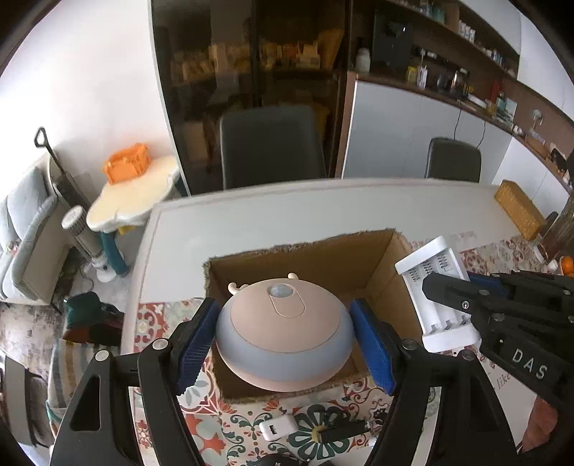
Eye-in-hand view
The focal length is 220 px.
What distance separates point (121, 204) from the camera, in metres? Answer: Around 0.939 metres.
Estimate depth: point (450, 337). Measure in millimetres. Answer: Around 108 millimetres.
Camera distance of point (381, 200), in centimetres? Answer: Around 53.5 centimetres.
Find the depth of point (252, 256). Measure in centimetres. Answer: Around 23.1 centimetres.
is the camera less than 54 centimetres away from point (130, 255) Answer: No.
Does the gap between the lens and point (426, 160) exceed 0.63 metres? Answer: Yes.
